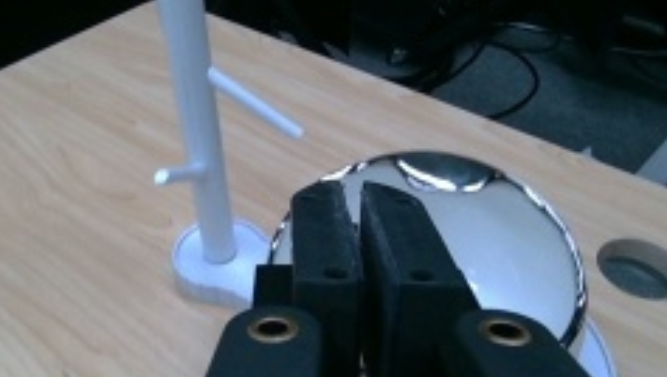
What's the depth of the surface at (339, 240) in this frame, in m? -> Estimated at 0.091 meters.
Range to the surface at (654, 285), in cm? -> Close to 38.3 centimeters.
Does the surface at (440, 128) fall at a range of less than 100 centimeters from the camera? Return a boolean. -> true
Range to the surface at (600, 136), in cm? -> Its depth is about 155.6 centimeters.
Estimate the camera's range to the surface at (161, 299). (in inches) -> About 14.1 inches from the camera.
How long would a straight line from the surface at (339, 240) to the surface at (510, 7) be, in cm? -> Close to 194.7 centimeters.
